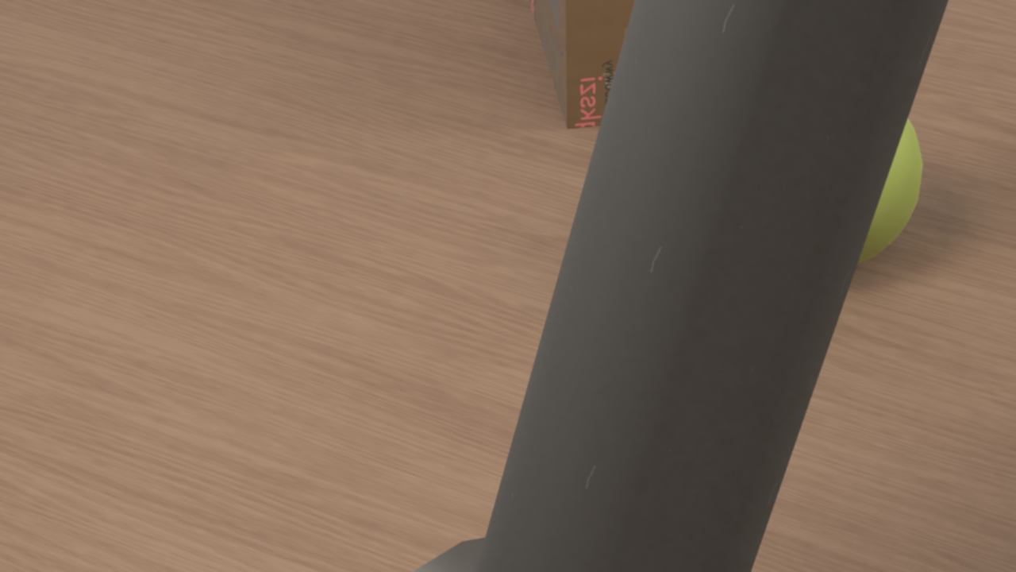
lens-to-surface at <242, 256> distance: 88.8 cm
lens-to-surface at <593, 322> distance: 43.4 cm
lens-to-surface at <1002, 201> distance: 90.4 cm
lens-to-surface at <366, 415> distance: 80.8 cm
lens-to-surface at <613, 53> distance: 93.2 cm
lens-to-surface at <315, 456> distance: 79.2 cm
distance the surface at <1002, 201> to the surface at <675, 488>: 50.3 cm
